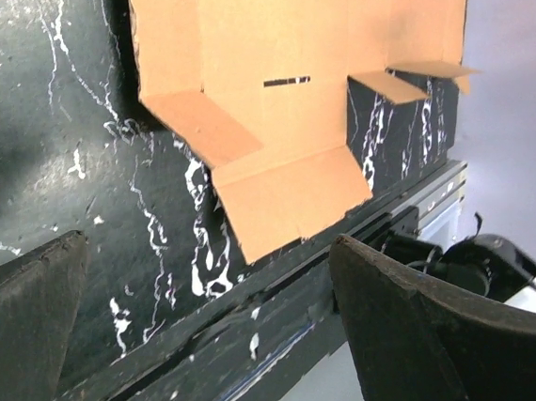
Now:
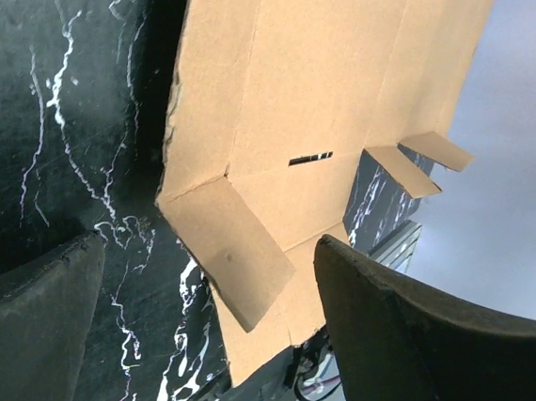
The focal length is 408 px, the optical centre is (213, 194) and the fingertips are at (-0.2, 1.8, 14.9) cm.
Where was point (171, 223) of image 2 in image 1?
[152, 111]
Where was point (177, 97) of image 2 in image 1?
[135, 22]
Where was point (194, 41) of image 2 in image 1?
out of view
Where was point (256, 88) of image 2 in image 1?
[210, 22]
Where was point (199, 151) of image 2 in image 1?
[169, 65]
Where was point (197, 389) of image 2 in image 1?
[231, 287]
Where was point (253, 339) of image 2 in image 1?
[263, 230]
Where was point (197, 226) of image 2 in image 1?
[174, 114]
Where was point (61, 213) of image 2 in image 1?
[78, 113]
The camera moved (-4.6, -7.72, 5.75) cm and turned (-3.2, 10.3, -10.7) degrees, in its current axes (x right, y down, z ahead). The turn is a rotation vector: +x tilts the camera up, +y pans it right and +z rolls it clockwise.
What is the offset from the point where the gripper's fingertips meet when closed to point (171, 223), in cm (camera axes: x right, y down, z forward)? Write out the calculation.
Same point in image 1: (152, 111)
Lens distortion: small
With the camera's turn undone = (152, 111) rotated by (3.2, -10.3, 10.7) degrees = (93, 66)
Shift in y = 66 − 223 = -157 px
Pixels from centre = 66 − 194 = -128 px
Depth = (focal length × move down − pixels from centre × move ahead) / shift = (408 × (-7.72) − (-128) × 5.75) / (-157) = (-3149.76 − (-736)) / (-157) = -2413.76 / (-157) = 15.4 cm
Right of the camera = (x − centre x) × depth / focal length = (171 − 213) × 15.4 / 408 = -1.6 cm
Down from the camera = (y − centre y) × depth / focal length = (223 − 194) × 15.4 / 408 = 1.1 cm
Offset = (right, down, depth) − fingertips = (-1.6, 1.1, 15.4) − (-0.2, 1.8, 14.9) = (-1.4, -0.7, 0.5) cm
Between the fingers? maybe
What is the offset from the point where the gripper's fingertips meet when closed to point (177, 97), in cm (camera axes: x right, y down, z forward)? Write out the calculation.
Same point in image 1: (135, 22)
Lens distortion: small
With the camera's turn undone = (135, 22) rotated by (3.2, -10.3, 10.7) degrees = (91, -34)
Shift in y = -34 − 97 = -131 px
Pixels from centre = -34 − 194 = -228 px
Depth = (focal length × move down − pixels from centre × move ahead) / shift = (408 × (-7.72) − (-228) × 5.75) / (-131) = (-3149.76 − (-1311)) / (-131) = -1838.76 / (-131) = 14.0 cm
Right of the camera = (x − centre x) × depth / focal length = (177 − 213) × 14.0 / 408 = -1.2 cm
Down from the camera = (y − centre y) × depth / focal length = (97 − 194) × 14.0 / 408 = -3.3 cm
Offset = (right, down, depth) − fingertips = (-1.2, -3.3, 14.0) − (-0.2, 1.8, 14.9) = (-1.0, -5.1, -0.9) cm
Between the fingers? no
